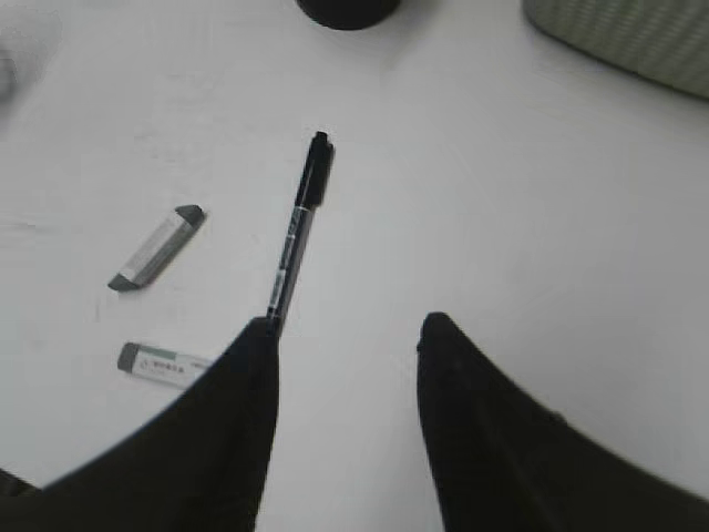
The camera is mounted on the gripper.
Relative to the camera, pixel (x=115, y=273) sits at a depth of 303 mm.
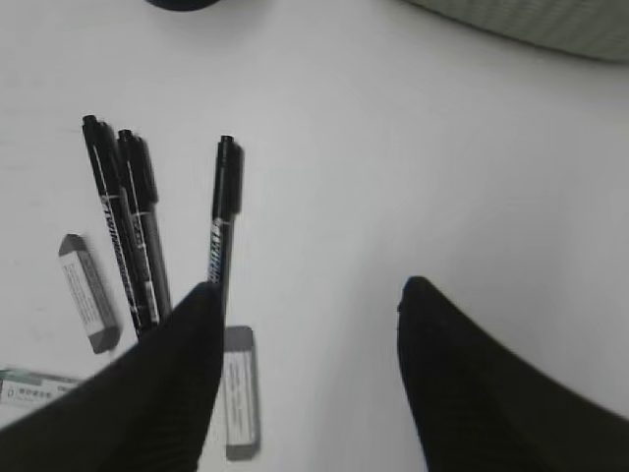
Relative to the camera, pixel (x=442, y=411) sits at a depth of 91 mm.
